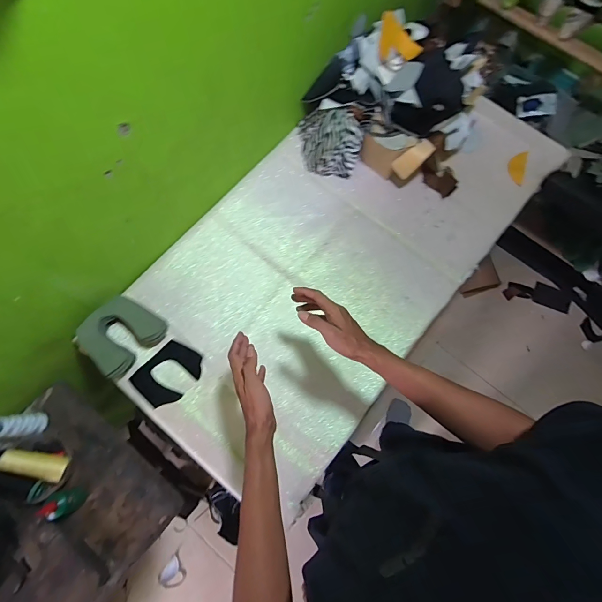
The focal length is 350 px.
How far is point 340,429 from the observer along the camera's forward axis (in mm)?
755

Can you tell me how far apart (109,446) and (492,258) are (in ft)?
5.528

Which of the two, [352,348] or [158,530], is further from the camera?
[158,530]

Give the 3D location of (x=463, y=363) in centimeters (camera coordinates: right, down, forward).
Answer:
(71.4, 27.2, 152.8)

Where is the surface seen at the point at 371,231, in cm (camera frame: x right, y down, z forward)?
(18.1, -17.9, 90.1)

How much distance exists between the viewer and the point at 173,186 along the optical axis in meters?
0.725

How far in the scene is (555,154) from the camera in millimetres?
942

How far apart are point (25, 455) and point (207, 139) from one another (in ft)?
2.326

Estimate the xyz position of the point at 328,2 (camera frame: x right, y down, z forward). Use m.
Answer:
(0.057, -0.616, 0.719)

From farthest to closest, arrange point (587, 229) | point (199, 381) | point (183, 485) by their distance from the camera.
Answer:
point (183, 485), point (587, 229), point (199, 381)

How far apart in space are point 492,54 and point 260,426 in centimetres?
136.2

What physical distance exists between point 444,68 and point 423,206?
323 mm

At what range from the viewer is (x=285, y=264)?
2.834ft

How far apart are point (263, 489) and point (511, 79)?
54.60 inches

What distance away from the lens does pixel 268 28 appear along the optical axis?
0.646 meters

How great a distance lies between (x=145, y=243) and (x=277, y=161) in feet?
1.324

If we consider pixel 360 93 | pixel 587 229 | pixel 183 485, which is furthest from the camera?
pixel 183 485

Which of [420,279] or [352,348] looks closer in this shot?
[352,348]

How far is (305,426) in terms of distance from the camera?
75.9 cm

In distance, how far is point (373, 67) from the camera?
2.681 ft

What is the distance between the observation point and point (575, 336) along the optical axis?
1551 mm

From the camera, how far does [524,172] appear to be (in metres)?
0.925
